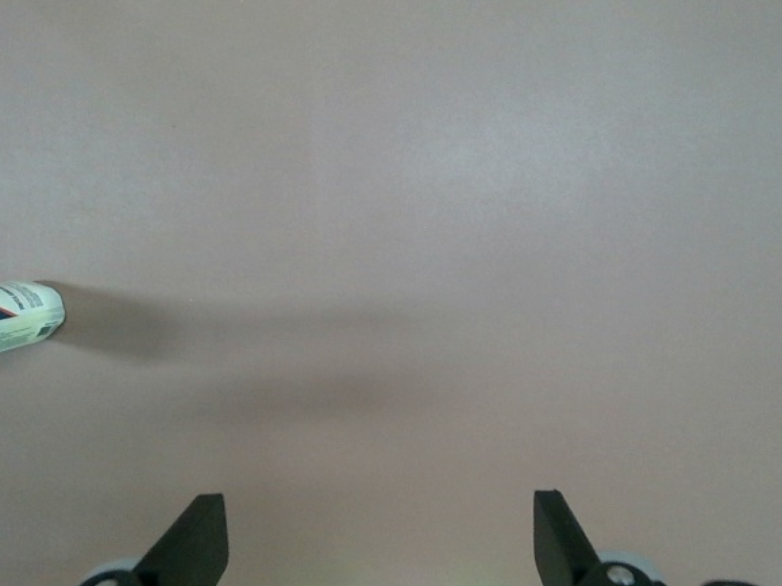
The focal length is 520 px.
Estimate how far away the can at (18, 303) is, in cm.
59.3
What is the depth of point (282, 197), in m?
0.60
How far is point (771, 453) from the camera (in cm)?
64.1
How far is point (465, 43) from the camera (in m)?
0.57
